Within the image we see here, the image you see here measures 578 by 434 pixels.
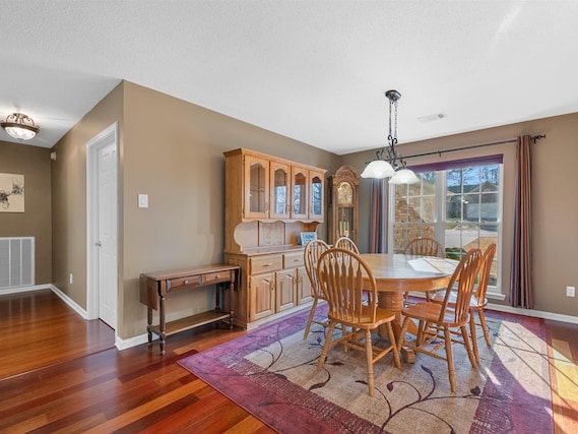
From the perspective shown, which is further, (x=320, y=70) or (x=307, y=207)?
(x=307, y=207)

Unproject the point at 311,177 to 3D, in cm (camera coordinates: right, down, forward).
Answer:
(32, -55, 410)

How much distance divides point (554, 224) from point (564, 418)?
248cm

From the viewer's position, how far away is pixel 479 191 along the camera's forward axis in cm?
393

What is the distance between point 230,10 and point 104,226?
2697mm

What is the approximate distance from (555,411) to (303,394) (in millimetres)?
1545

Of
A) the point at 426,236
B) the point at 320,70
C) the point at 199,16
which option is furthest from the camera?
the point at 426,236

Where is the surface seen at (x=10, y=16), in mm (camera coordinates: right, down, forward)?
(-1662, -1199, 1839)

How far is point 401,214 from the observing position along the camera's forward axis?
4.72 meters

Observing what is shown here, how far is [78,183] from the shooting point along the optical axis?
382cm

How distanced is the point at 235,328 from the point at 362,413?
1.73m

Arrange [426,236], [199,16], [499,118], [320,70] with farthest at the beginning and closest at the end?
[426,236]
[499,118]
[320,70]
[199,16]

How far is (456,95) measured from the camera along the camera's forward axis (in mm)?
2792

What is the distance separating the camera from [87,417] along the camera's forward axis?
1.79 m

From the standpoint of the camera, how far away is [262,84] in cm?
269

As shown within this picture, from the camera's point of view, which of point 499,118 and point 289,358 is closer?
point 289,358

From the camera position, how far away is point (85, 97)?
3019 mm

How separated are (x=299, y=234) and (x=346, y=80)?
92.0 inches

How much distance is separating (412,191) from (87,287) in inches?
182

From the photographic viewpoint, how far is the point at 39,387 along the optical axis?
6.97 ft

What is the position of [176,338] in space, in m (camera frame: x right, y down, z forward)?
(-1.09, 1.19, 2.92)

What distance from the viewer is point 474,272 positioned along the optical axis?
2054mm

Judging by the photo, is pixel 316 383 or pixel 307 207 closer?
pixel 316 383
